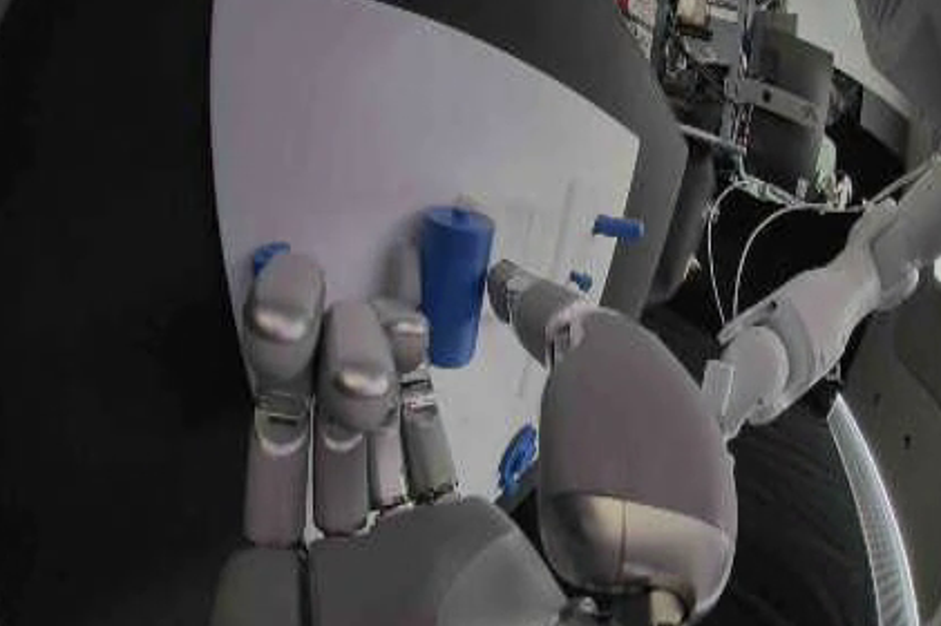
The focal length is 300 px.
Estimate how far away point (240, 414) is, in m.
0.114
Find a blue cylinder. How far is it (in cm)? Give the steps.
Position in the image: (457, 242)
Endpoints: (420, 282), (482, 291)
Size in the image = √((482 − 420)² + (291 − 282)²) = 63 px
Actual size ≈ 2.9 cm
Distance from the camera = focal length × actual size ÷ size in the image = 300 × 2.9 ÷ 63 = 13.8 cm
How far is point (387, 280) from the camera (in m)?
0.140
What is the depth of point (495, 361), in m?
0.233
